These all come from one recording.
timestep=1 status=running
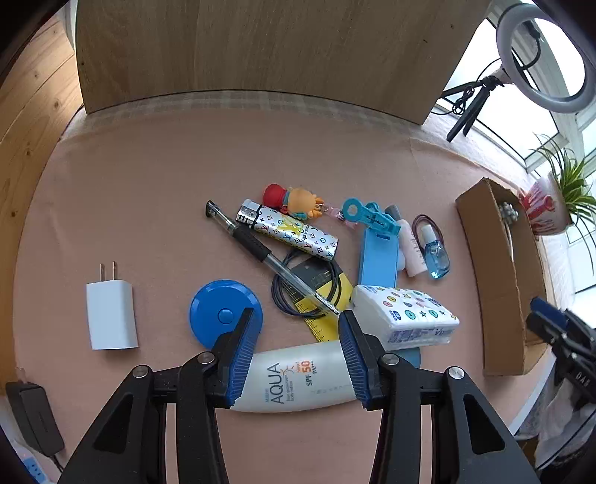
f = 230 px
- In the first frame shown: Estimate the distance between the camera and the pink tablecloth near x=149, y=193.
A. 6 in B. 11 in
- A.
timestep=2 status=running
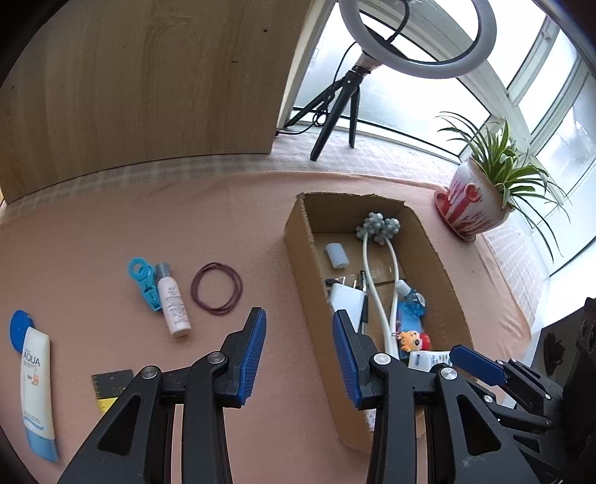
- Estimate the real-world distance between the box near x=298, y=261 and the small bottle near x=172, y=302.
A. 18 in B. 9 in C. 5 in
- C.
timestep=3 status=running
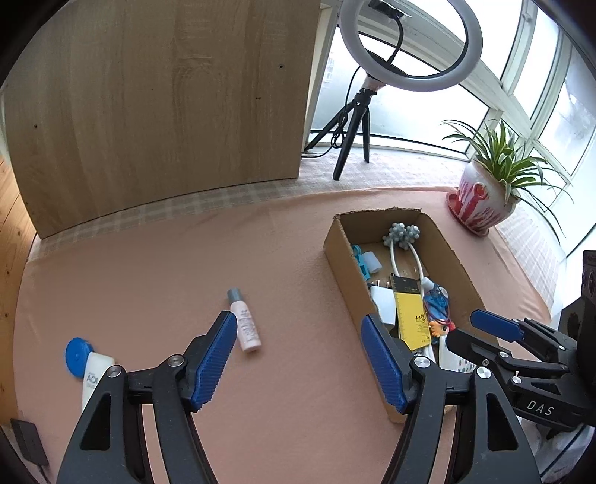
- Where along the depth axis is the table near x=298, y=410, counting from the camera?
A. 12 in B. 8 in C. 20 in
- B.
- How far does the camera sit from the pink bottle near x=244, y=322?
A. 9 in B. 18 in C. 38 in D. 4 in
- A.
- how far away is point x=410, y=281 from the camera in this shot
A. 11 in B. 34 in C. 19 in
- A.
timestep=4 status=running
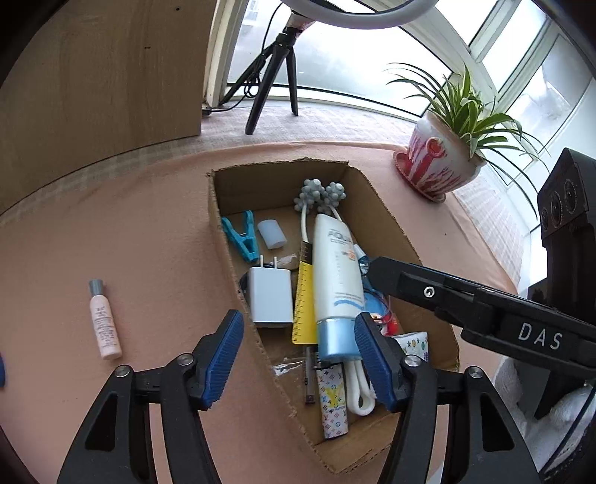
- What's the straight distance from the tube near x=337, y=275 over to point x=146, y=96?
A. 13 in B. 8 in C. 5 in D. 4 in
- A.
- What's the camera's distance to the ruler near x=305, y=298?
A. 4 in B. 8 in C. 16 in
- B.
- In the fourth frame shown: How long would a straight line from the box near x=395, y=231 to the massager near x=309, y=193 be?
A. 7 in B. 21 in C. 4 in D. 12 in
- C.
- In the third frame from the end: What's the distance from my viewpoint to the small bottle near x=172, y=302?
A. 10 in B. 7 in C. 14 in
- B.
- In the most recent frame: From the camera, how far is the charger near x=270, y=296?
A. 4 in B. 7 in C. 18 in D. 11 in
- B.
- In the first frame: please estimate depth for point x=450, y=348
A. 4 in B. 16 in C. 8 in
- C.
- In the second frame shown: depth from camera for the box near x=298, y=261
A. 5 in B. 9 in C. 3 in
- B.
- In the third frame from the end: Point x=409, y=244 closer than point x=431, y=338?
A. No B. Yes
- A.
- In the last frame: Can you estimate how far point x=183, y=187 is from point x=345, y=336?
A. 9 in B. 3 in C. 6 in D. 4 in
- A.
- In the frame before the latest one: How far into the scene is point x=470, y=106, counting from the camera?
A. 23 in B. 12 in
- A.
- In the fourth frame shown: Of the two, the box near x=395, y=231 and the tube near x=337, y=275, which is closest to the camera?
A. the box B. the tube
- B.
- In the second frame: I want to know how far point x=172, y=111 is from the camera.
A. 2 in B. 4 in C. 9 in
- C.
